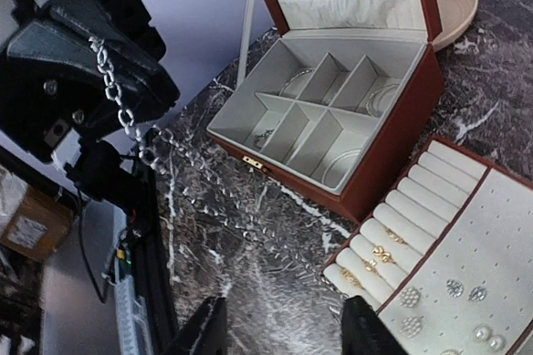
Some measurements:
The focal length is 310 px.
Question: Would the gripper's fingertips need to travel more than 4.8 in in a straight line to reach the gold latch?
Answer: yes

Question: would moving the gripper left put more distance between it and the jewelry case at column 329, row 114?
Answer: yes

